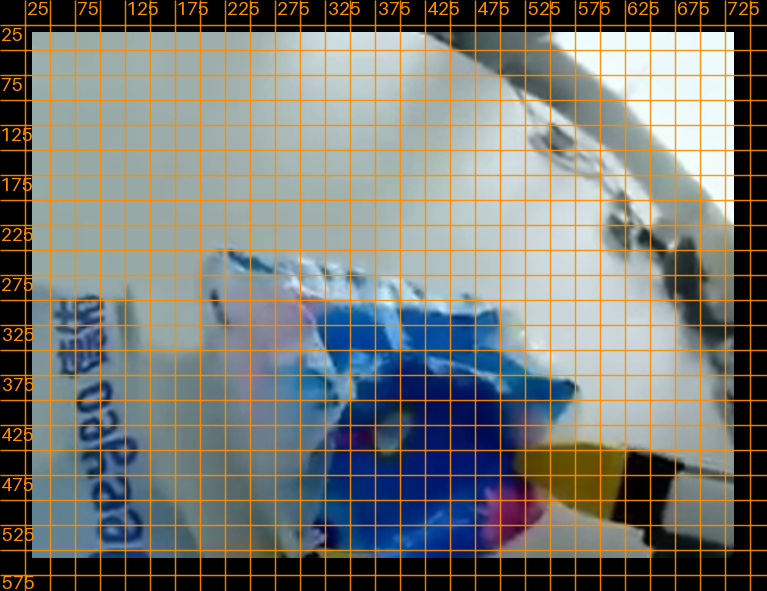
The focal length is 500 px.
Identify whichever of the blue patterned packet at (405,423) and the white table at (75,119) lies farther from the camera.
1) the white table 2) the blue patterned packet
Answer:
1
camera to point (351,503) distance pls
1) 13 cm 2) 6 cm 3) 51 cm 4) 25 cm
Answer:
1
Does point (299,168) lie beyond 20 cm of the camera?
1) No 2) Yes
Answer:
2
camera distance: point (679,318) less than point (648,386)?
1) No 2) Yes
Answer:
1
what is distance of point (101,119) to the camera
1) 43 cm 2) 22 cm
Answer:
2
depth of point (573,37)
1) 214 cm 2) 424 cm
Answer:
1
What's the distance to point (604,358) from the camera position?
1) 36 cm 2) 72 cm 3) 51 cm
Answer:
1
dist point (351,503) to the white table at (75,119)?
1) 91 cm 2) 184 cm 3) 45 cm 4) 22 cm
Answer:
4
